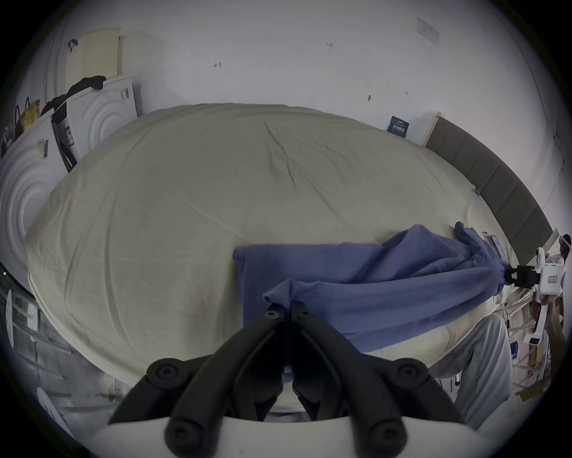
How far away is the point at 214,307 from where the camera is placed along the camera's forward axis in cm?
14.4

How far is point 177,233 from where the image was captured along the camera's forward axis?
0.630 ft

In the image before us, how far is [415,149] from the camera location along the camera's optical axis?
70.3cm

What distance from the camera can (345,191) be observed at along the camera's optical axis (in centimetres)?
29.3

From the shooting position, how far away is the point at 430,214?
0.31 m

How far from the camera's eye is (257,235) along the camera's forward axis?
8.13 inches

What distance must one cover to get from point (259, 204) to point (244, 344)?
203mm

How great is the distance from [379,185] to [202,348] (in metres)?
0.41

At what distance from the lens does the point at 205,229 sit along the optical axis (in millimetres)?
202

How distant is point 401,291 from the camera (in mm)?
128

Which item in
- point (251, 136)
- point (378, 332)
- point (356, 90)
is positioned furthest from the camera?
point (356, 90)

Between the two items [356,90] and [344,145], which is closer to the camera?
[344,145]

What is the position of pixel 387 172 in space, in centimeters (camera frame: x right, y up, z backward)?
(27.2, 15.3, -38.7)

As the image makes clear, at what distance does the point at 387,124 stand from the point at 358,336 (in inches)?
54.10

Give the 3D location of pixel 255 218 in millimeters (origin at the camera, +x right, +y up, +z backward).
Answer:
(-41, 15, -224)

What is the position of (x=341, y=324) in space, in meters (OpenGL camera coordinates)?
(0.043, -0.074, -0.115)

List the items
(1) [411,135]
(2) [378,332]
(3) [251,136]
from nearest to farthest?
(2) [378,332] < (3) [251,136] < (1) [411,135]

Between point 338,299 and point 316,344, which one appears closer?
point 316,344

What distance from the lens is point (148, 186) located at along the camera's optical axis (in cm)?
24.3

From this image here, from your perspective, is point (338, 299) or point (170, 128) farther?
point (170, 128)

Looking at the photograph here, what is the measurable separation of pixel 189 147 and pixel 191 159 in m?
0.08

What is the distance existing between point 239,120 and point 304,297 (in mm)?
606

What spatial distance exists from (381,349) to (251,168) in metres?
0.34
